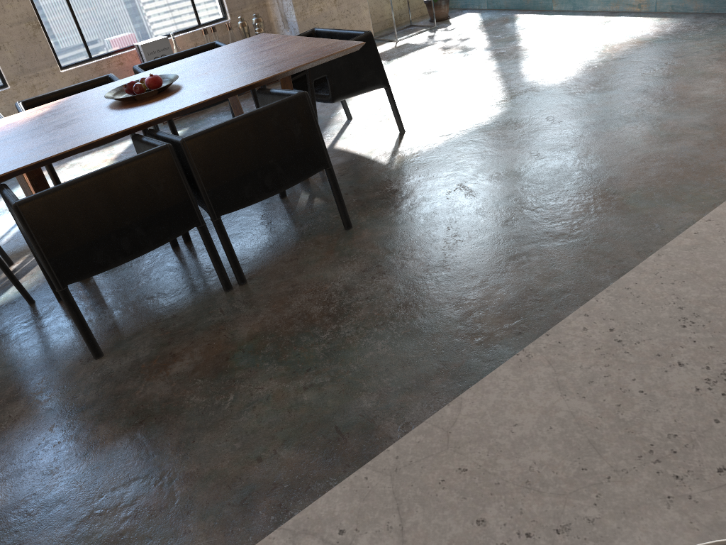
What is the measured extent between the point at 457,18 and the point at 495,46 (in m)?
1.64

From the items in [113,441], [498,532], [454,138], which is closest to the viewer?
[498,532]

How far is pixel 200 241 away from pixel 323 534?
309 centimetres

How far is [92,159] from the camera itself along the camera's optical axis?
5.43 metres

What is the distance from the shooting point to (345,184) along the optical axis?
3900 millimetres

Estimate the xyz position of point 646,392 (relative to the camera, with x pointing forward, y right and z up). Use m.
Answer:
(0.77, 0.35, -0.15)

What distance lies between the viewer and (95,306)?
10.5ft

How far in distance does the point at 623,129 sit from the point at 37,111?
11.7 feet

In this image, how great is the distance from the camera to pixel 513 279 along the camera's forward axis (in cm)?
269

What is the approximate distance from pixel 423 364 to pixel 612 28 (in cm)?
474

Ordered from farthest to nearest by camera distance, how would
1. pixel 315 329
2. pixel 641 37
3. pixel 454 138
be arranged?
1. pixel 641 37
2. pixel 454 138
3. pixel 315 329

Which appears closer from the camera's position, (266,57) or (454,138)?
(266,57)

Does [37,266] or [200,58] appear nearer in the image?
[37,266]

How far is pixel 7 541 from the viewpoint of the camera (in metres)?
2.01

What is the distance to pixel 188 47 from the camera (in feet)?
21.1

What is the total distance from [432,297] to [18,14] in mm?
4919

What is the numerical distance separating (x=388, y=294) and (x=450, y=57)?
3953mm

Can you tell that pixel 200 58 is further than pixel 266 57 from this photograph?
Yes

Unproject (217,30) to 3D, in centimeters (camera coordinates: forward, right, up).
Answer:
(654, -151, 251)

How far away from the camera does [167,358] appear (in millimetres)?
2693

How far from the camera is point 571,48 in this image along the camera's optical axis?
17.9 feet

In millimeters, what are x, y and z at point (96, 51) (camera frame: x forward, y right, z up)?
(5998, -2546, 2107)

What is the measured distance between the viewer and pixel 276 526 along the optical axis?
73.1 inches
